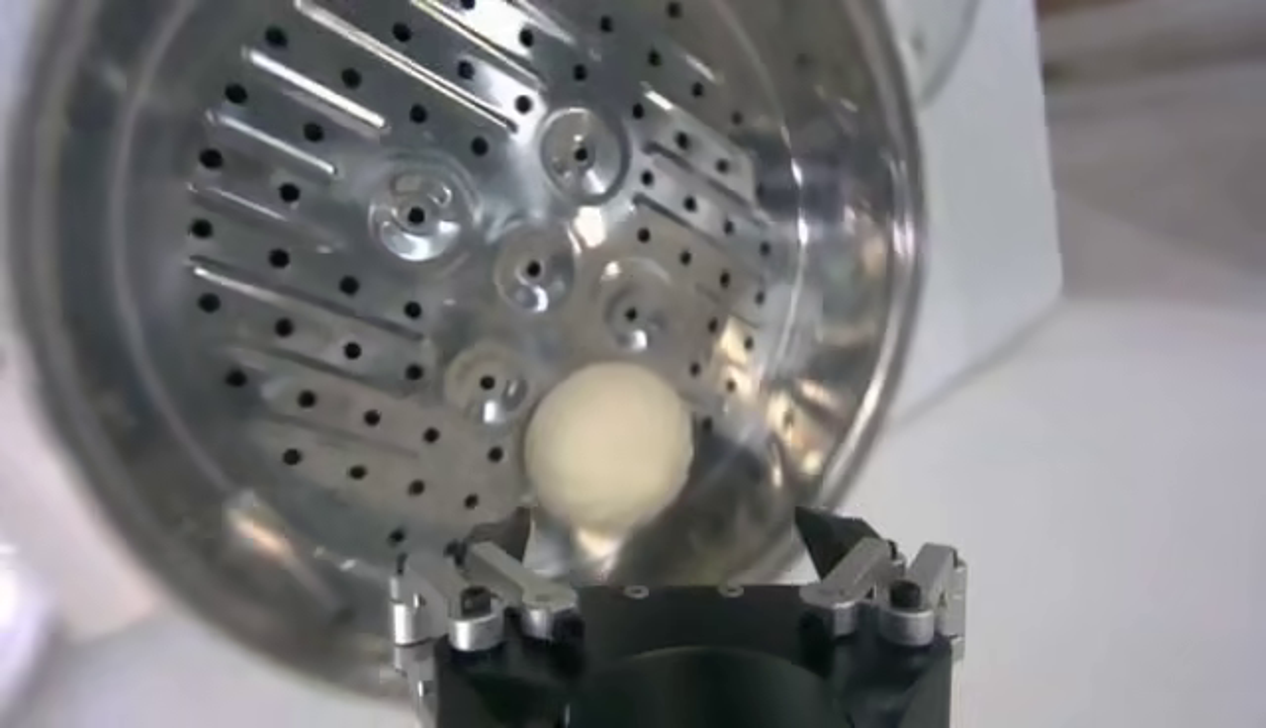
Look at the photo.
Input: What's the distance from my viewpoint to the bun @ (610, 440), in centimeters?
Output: ~27.8 centimeters
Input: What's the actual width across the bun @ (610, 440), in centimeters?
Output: ~7.8 centimeters
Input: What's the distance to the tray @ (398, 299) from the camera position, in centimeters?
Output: ~25.2 centimeters
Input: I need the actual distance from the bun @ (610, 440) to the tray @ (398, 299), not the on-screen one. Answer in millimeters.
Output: ~102 millimeters
